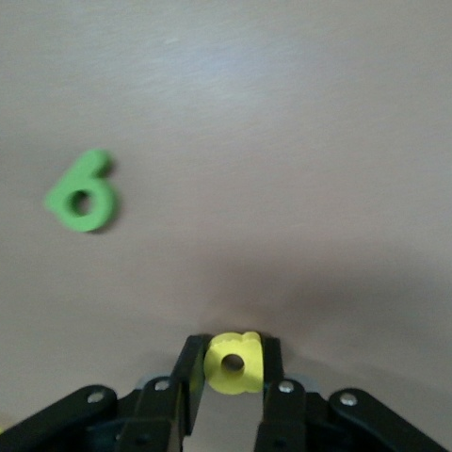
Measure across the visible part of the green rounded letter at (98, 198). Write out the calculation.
Actual size ≈ 2.5 cm
Edge pixels: (67, 171), (115, 214)
Size in pixels = √((115 − 67)² + (214 − 171)²) = 64 px
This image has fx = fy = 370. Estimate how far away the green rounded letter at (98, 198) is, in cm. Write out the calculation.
Depth = focal length × actual size ÷ size in pixels = 370 × 2.5 ÷ 64 = 14.5 cm
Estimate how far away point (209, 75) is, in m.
0.147
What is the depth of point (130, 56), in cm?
14.8
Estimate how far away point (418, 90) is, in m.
0.143
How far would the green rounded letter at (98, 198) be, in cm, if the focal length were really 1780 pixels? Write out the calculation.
Depth = focal length × actual size ÷ size in pixels = 1780 × 2.5 ÷ 64 = 69.5 cm
